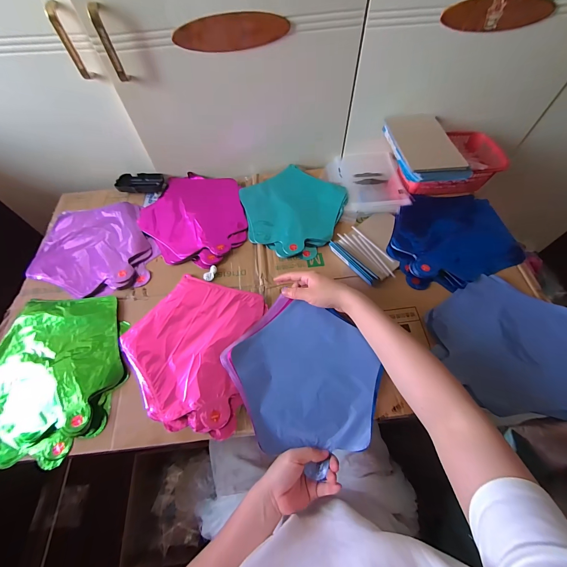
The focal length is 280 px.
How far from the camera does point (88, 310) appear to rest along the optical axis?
526 millimetres

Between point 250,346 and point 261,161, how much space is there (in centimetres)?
47.9

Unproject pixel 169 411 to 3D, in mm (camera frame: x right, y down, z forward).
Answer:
(-173, 195, 427)

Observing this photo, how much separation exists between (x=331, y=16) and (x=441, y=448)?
703 mm

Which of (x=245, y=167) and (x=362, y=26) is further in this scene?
(x=245, y=167)

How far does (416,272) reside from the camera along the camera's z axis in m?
0.538

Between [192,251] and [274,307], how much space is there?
21.9 cm

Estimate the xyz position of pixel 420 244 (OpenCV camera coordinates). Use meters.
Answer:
(0.275, -0.077, 0.564)

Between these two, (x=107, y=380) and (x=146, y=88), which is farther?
(x=146, y=88)

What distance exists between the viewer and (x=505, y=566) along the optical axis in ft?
0.744

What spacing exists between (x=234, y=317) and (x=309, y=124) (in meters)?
0.475

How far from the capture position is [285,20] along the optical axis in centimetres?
47.5

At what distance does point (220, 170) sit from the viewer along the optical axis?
717 millimetres

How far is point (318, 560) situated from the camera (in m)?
0.274

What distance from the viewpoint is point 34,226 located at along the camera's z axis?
0.887 metres

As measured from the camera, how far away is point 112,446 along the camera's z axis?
0.420 metres

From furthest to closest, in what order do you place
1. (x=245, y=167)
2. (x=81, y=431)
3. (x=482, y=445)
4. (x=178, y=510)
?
(x=178, y=510)
(x=245, y=167)
(x=81, y=431)
(x=482, y=445)

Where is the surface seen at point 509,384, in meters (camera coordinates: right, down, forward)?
(0.374, 0.167, 0.465)

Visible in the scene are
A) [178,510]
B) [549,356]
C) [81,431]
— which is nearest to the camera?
[81,431]

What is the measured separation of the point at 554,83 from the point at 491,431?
0.776 meters

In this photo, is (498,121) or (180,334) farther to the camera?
(498,121)

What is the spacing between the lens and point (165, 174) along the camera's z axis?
700 mm

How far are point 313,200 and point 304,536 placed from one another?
0.568m
